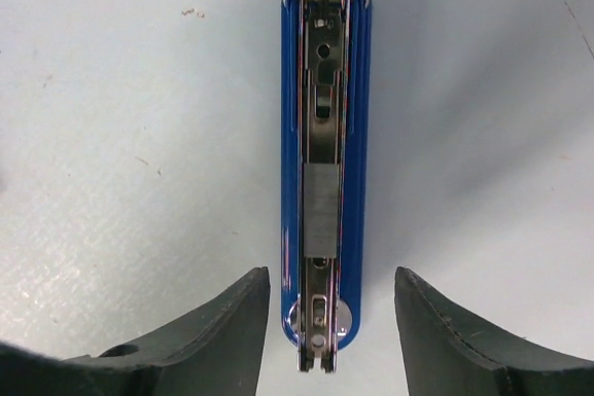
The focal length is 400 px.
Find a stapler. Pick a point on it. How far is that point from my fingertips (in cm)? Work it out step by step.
Where the fingertips would meet: pixel (330, 276), depth: about 14.9 cm
Stapler: pixel (356, 135), depth: about 15.1 cm
Forward = object depth - fingertip depth = 15.1 - 14.9 = 0.2 cm
Right of the fingertips: about 1.0 cm
Down from the fingertips: about -5.3 cm
Straight-line distance = sqrt(forward^2 + right^2 + down^2) = sqrt(0.2^2 + 1.0^2 + (-5.3)^2) = 5.4 cm
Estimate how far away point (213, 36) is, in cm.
15.0
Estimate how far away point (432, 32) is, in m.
0.15
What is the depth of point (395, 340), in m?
0.20
